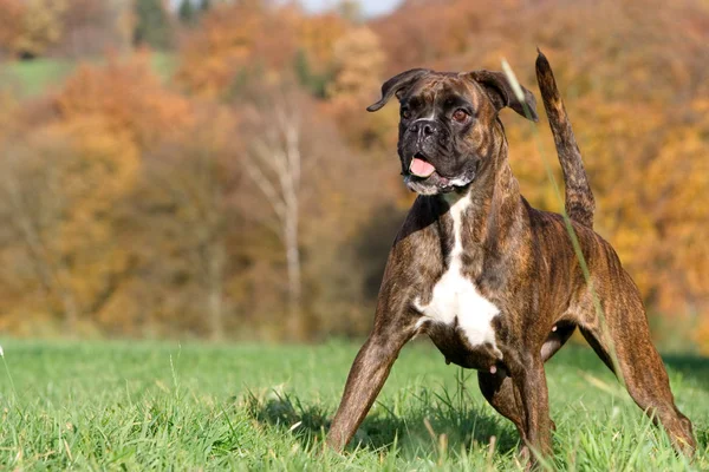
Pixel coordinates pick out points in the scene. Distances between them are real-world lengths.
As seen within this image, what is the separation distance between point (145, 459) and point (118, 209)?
4454cm

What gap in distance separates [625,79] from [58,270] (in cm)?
2749

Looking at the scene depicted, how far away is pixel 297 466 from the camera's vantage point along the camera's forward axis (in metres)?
3.86

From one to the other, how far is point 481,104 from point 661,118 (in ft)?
89.3

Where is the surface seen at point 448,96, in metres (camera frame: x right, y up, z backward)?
(0.48, 0.71, -4.98)

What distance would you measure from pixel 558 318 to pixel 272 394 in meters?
2.32

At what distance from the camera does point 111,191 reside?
47.8 metres

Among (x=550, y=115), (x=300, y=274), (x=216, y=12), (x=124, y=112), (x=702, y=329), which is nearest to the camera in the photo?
(x=550, y=115)

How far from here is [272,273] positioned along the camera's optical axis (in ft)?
151

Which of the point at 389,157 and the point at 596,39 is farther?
the point at 596,39

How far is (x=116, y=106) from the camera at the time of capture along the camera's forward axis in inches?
2255

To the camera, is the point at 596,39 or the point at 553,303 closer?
the point at 553,303

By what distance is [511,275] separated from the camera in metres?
4.85

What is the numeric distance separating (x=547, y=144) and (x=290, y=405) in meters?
25.8

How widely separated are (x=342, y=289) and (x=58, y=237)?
46.1ft

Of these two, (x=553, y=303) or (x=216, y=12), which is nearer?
(x=553, y=303)

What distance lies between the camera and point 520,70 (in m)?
32.5

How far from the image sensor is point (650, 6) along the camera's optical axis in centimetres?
3259

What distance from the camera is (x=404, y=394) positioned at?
20.7ft

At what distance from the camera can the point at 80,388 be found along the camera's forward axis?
8.83 m

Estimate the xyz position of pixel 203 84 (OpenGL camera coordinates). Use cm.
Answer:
(-1041, 1050, -6762)

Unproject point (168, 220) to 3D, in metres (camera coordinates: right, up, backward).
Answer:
(-8.74, 0.75, -45.94)

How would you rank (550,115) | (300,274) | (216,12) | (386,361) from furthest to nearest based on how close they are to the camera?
(216,12) > (300,274) > (550,115) > (386,361)
